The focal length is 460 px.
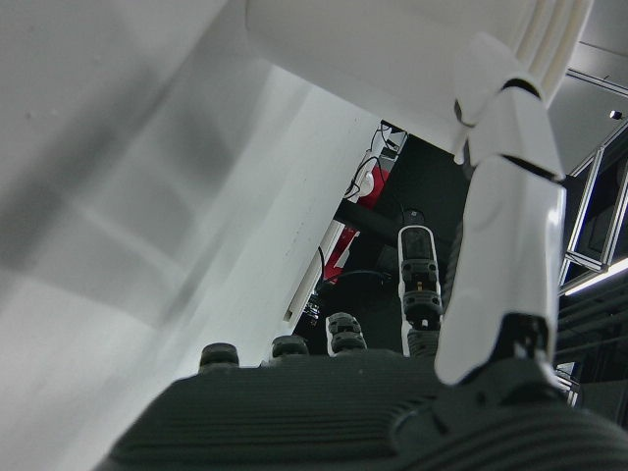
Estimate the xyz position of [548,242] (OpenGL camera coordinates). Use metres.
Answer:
(0.043, -0.001, -0.083)

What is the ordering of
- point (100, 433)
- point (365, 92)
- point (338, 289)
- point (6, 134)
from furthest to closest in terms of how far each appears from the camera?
point (338, 289)
point (100, 433)
point (365, 92)
point (6, 134)

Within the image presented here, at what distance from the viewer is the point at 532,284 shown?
0.080 m

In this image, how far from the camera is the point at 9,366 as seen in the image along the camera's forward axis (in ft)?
0.475

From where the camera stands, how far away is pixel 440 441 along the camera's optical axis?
0.074 metres

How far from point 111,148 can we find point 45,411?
0.105 metres

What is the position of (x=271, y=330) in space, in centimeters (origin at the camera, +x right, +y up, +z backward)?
(-4.9, -10.2, -50.6)

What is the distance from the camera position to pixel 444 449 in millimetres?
72

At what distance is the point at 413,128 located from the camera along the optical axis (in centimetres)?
18.8

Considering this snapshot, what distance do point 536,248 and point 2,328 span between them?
0.146 m

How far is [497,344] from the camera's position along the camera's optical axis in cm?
7.9

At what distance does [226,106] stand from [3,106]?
11.0 cm

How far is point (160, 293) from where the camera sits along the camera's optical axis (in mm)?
222

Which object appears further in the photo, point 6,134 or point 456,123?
point 456,123

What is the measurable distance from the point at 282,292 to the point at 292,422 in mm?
398

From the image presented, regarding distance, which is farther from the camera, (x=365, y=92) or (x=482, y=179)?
(x=365, y=92)

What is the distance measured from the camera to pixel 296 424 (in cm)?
8.1

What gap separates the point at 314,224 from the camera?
1.618ft

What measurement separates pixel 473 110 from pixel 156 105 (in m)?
0.108

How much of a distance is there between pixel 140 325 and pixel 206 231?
0.190 ft

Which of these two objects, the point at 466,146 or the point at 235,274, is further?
the point at 235,274

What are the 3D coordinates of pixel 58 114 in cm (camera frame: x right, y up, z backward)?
(-7.0, 3.4, -12.3)

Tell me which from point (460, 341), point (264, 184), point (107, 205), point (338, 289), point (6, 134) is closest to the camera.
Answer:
point (460, 341)
